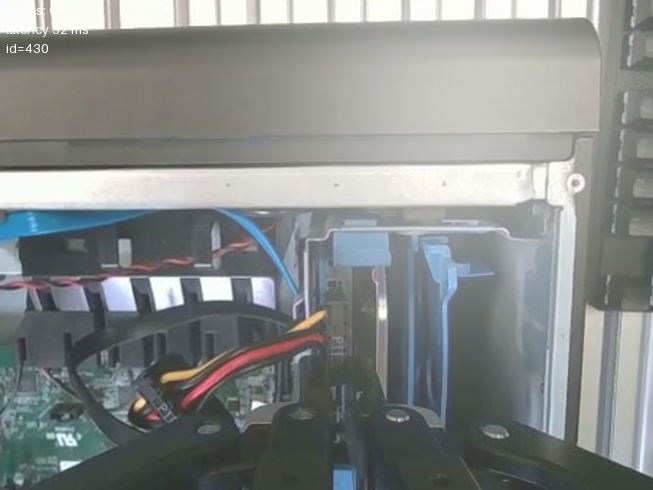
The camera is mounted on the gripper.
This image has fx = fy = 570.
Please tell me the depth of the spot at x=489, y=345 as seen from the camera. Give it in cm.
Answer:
22.1
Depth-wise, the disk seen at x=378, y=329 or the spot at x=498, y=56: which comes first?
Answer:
spot at x=498, y=56
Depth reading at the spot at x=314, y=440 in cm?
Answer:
9.7
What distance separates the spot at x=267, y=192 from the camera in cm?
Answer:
14.9
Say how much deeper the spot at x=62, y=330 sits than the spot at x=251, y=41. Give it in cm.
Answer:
9.0
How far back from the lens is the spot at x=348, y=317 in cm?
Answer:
17.5
